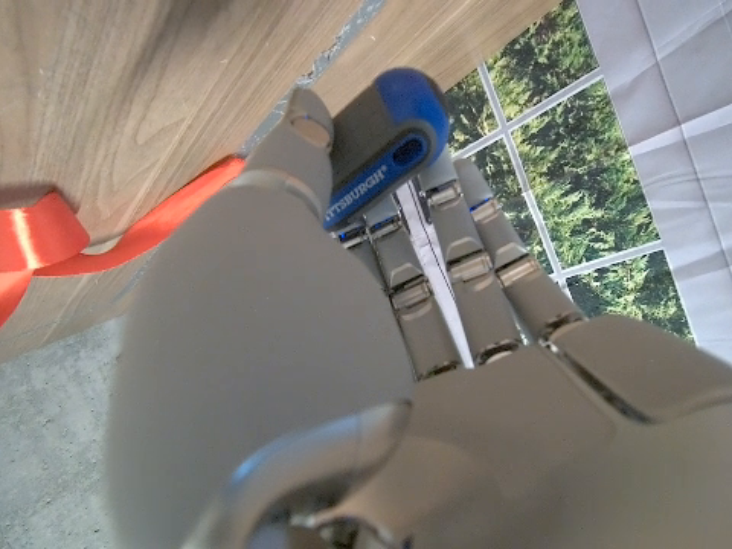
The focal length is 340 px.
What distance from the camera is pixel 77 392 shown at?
0.808 metres

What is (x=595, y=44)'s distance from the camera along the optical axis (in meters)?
0.372

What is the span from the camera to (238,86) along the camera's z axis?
25.3 centimetres

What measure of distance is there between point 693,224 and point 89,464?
44.97 inches

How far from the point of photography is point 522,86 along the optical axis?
1.390ft

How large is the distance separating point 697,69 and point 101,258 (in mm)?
646

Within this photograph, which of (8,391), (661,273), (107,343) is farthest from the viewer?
(107,343)

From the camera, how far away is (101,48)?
178 millimetres

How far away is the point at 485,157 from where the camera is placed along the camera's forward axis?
0.469 m

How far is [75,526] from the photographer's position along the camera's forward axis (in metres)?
0.743

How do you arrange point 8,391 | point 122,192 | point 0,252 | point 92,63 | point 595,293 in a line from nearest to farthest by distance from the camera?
point 92,63
point 0,252
point 122,192
point 595,293
point 8,391

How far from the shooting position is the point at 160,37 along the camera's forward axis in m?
0.187

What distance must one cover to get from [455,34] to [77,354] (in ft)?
3.182

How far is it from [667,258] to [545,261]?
0.440 feet

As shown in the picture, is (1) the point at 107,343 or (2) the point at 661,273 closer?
(2) the point at 661,273

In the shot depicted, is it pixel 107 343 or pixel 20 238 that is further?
pixel 107 343

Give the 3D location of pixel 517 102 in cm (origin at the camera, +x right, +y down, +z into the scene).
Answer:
(19.9, -20.5, 43.2)

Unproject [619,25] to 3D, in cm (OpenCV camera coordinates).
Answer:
(28.0, -25.2, 35.5)

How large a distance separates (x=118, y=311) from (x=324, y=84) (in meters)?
0.787

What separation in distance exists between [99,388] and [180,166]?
751mm

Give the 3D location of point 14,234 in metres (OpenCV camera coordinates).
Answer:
(-0.232, -0.024, 0.248)

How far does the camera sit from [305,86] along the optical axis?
294 millimetres

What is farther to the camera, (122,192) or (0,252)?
(122,192)
